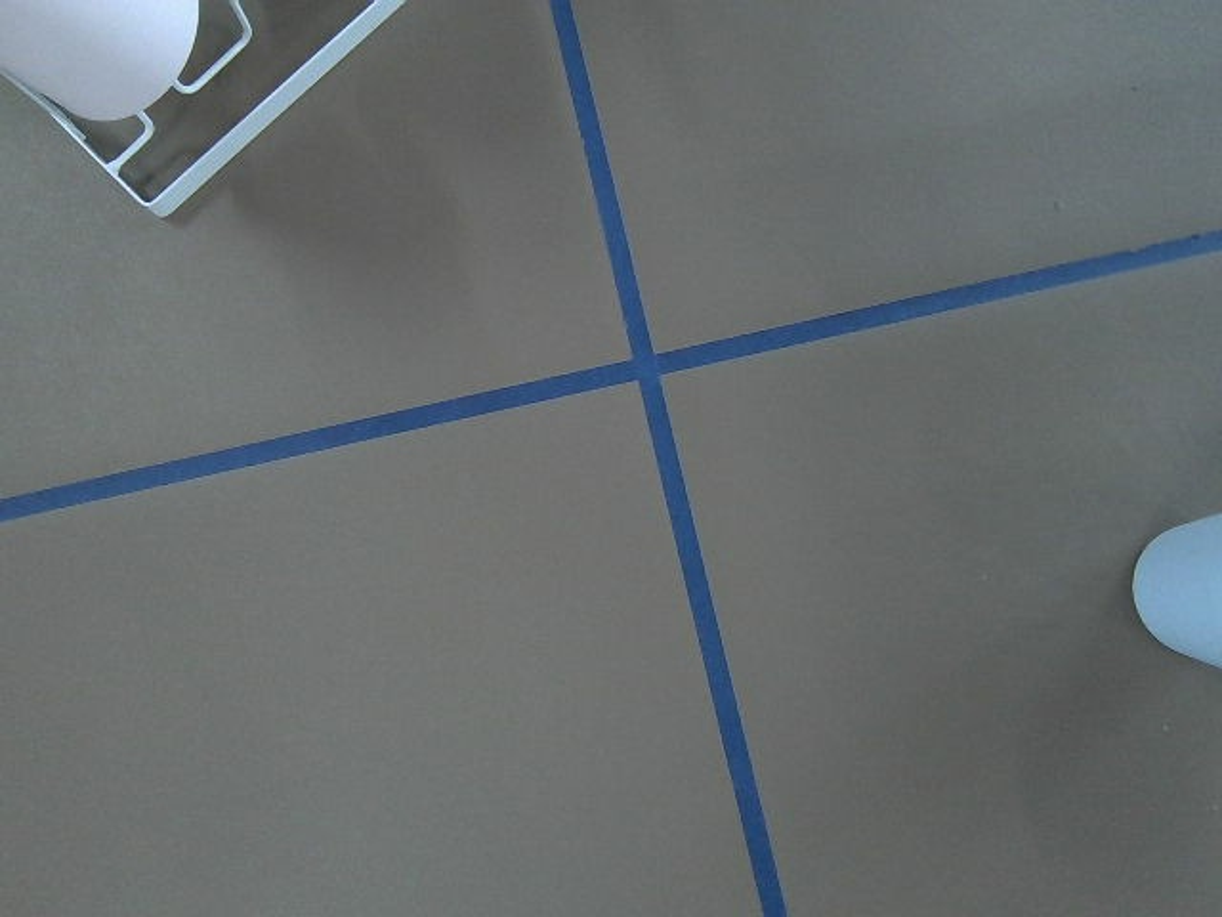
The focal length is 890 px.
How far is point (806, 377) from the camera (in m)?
0.41
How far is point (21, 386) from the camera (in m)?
0.41
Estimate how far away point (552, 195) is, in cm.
41.9
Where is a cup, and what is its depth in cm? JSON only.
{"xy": [1184, 591], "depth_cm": 36.5}
